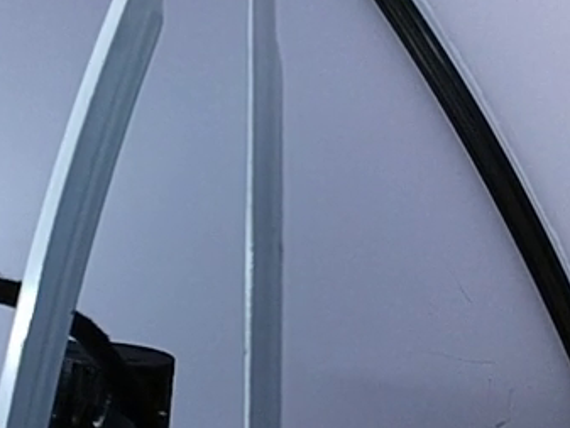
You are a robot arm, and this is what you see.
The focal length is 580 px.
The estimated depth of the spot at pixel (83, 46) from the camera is 58.0 centimetres.
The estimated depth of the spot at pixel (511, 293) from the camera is 66.2 centimetres.
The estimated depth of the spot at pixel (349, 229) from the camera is 62.1 centimetres.
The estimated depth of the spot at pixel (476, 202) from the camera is 67.6 centimetres.
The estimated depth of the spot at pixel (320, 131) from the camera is 63.7 centimetres.
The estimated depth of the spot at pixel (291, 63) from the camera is 64.7 centimetres.
